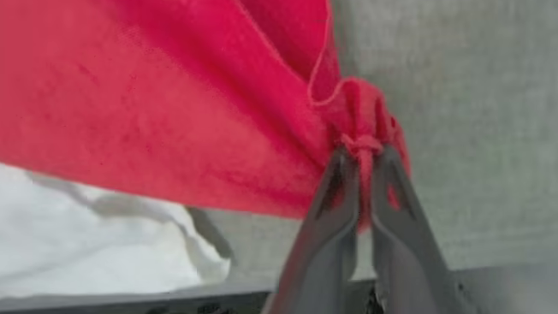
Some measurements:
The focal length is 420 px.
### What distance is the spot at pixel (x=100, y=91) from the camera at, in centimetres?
approximately 13.7cm

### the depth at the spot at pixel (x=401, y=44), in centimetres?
approximately 11.2cm

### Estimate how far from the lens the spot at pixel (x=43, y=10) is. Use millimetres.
approximately 136mm

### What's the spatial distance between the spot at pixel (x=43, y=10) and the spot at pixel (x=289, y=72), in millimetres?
approximately 77mm

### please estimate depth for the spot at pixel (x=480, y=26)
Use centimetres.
approximately 10.5cm

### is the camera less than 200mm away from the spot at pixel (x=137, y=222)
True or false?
true

